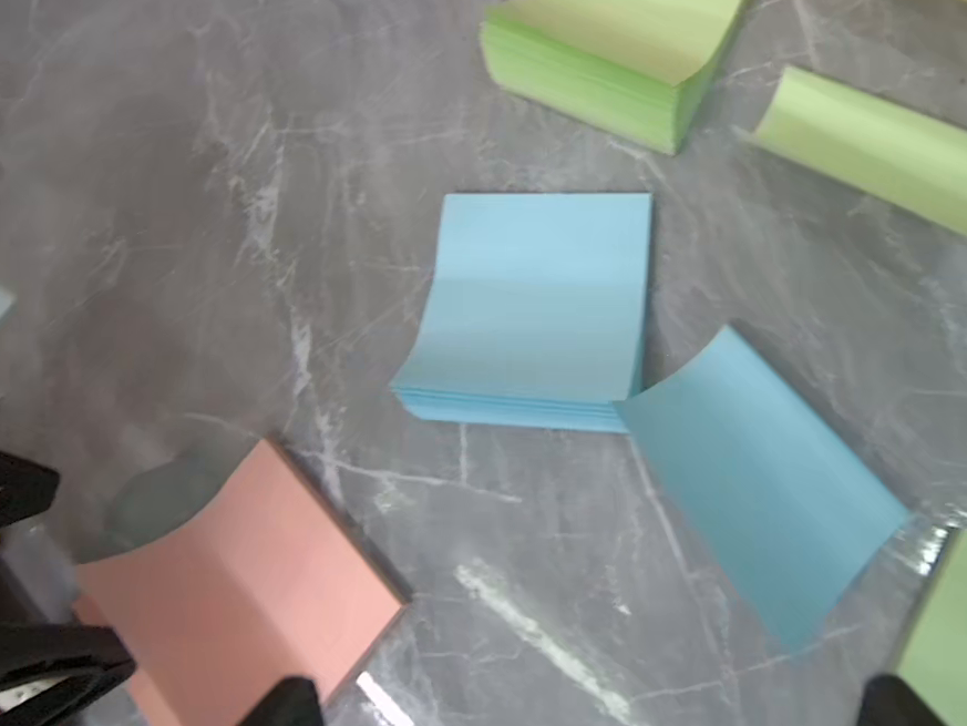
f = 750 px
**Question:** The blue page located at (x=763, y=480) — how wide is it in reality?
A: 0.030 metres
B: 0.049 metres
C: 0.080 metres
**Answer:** B

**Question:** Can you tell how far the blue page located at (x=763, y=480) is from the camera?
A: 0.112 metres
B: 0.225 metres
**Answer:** B

